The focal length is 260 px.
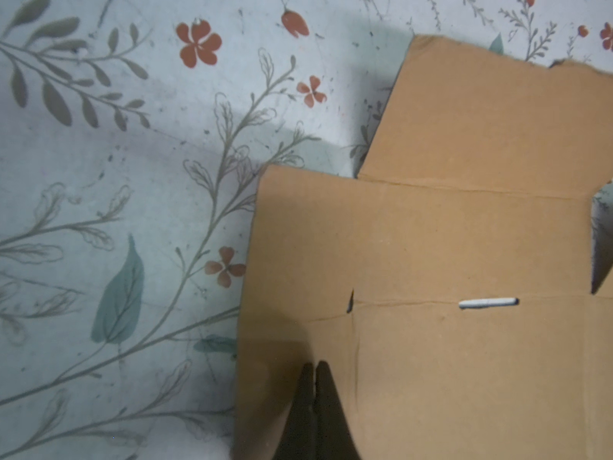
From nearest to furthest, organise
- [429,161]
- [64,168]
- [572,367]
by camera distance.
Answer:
[64,168] → [429,161] → [572,367]

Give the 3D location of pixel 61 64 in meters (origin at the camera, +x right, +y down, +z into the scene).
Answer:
(-0.082, -0.052, 0.089)

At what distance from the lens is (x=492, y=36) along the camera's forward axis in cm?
13.1

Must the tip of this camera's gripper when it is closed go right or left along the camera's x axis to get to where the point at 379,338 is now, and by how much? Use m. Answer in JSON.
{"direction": "right", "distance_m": 0.030}

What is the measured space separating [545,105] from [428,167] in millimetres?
46

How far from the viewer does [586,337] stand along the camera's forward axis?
0.14m

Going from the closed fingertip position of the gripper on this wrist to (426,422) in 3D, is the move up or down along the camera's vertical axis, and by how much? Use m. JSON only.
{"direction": "down", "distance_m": 0.032}

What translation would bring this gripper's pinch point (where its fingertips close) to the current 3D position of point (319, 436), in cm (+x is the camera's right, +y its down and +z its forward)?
(0.1, -0.3, -3.0)

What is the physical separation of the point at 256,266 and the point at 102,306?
2.10 inches

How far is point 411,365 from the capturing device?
116mm

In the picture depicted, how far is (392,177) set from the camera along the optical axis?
0.372ft

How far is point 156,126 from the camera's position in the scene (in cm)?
9.5

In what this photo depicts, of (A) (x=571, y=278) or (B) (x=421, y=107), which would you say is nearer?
(B) (x=421, y=107)

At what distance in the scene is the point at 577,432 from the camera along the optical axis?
5.42 inches

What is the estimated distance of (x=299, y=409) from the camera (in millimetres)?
71

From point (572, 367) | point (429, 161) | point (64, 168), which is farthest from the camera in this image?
point (572, 367)

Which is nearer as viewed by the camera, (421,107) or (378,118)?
(421,107)

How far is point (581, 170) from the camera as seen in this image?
0.12 metres

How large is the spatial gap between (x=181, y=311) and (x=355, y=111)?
0.10 m

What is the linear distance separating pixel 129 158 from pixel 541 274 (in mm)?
197

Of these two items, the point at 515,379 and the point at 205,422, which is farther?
the point at 515,379

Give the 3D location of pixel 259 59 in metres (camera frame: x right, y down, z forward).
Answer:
(-0.019, -0.063, 0.104)

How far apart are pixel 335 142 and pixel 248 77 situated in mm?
42

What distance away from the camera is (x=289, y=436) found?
0.207 ft

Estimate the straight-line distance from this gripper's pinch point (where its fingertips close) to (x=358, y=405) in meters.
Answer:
0.03

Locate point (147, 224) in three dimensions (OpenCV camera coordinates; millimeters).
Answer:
(-57, -2, 95)

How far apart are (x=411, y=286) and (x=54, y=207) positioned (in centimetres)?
13.8
